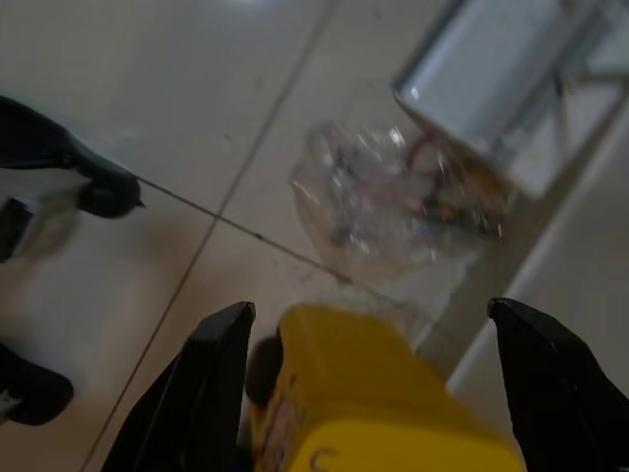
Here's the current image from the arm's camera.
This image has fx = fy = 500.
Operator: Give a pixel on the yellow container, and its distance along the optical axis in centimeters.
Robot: (379, 433), 44.7 centimeters
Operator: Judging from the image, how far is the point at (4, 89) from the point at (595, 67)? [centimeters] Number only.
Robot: 66.5
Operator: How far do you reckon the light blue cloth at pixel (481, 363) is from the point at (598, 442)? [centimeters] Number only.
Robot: Light blue cloth not found.
